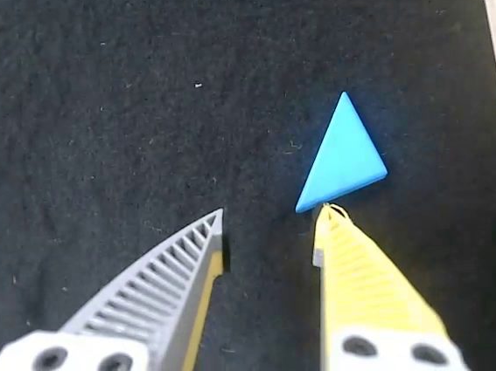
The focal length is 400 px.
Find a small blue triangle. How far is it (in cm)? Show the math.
Location: (341, 157)
Edges: (317, 150), (384, 177)
Span in the image = √((384 - 317)² + (177 - 150)²) = 72 px
True span ≈ 2.4 cm
Distance from the camera = focal length × true span / span in the image = 400 × 2.4 / 72 = 13.3 cm
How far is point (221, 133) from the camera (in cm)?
15.8
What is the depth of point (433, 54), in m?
0.146
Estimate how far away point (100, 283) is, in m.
0.157
